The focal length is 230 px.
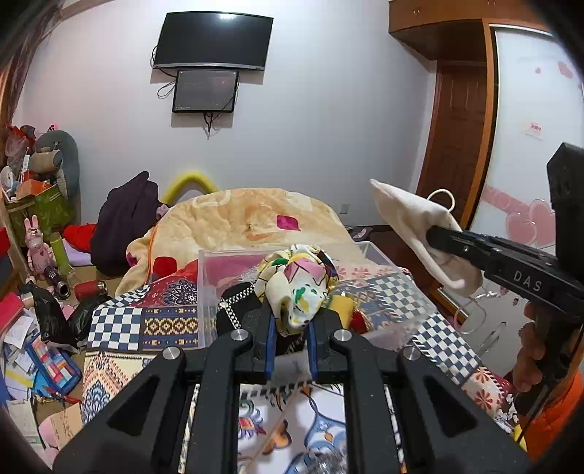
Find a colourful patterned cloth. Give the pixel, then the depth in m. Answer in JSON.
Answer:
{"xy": [298, 283], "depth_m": 0.108}

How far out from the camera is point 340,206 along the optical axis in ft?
6.47

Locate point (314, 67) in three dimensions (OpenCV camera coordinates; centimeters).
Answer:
(16.1, -123.0, 130.0)

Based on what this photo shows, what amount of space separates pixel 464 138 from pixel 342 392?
7.334 ft

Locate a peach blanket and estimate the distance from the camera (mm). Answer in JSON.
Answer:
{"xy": [248, 215], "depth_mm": 783}

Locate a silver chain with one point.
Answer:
[231,317]

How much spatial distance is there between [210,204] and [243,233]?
178 millimetres

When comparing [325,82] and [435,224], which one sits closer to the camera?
[435,224]

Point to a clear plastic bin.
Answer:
(219, 270)

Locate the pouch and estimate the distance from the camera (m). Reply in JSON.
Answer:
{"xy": [412, 222], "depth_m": 0.161}

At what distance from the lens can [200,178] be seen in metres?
1.40

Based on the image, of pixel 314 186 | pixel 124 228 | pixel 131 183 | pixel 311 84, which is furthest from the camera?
pixel 314 186

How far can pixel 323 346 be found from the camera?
0.08 m

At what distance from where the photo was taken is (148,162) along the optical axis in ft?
4.01

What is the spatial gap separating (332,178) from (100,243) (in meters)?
1.67

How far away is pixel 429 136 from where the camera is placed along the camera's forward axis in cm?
185.7

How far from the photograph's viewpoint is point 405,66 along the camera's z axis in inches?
58.69

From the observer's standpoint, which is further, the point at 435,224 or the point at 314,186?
the point at 314,186

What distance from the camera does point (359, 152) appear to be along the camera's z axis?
5.837 feet

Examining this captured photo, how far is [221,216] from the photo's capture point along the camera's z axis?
2.494 ft

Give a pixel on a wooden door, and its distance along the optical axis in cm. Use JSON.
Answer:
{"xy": [453, 139], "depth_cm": 158.2}

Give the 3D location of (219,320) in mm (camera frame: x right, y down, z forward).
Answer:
(-79, 92, 223)

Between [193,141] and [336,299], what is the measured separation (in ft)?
4.70
